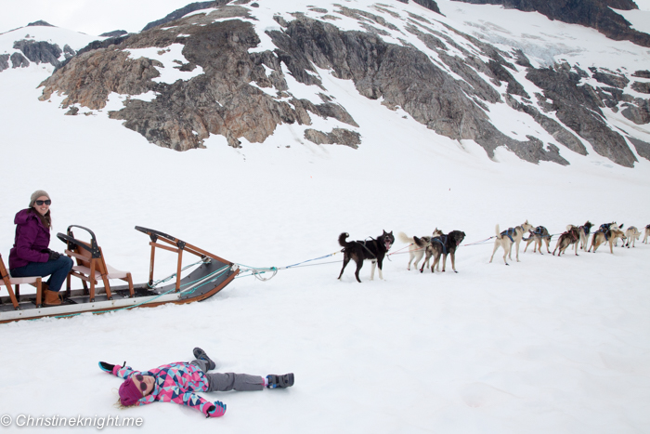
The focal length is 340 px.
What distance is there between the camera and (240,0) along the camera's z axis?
2454 inches

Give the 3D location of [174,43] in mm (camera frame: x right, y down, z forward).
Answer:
(-17525, -20168, 39844)

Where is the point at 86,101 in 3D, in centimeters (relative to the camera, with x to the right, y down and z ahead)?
(-2276, -1100, 3278)

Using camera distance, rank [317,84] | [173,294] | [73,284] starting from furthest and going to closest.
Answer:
[317,84] → [73,284] → [173,294]

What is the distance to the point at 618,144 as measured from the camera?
169 ft

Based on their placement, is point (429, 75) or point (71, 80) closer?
point (71, 80)

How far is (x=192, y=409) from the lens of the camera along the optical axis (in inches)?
107

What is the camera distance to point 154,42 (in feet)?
132

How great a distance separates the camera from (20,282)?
13.3ft

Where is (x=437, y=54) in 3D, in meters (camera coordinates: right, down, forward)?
(18.86, -27.16, 57.34)

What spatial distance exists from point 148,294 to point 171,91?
114 feet

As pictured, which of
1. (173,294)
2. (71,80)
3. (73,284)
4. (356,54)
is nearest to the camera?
(173,294)

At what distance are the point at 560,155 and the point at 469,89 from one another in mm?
16025

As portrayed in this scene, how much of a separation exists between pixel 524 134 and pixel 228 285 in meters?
51.0

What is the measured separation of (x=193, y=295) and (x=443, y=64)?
5996 cm

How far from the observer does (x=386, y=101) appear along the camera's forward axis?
159 ft

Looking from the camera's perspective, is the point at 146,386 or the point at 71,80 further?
the point at 71,80

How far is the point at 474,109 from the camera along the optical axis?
48.0m

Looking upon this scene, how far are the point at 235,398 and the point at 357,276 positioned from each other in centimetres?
437

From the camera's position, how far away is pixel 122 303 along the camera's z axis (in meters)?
4.72

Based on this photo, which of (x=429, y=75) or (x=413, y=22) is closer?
(x=429, y=75)

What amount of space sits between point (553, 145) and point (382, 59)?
27.4 meters

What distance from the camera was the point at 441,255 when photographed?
28.8 feet
